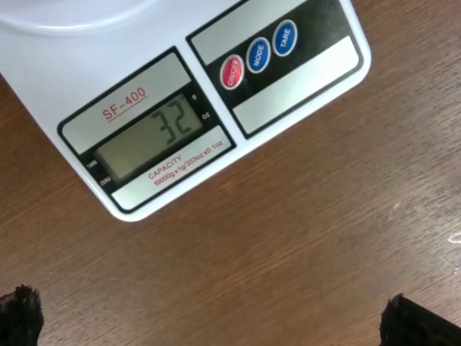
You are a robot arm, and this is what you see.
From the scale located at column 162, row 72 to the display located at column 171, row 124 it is 2.4 cm.
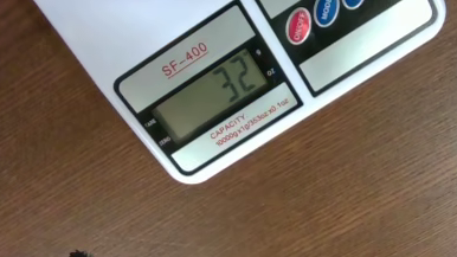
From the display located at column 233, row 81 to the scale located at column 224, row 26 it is 2.4 cm.
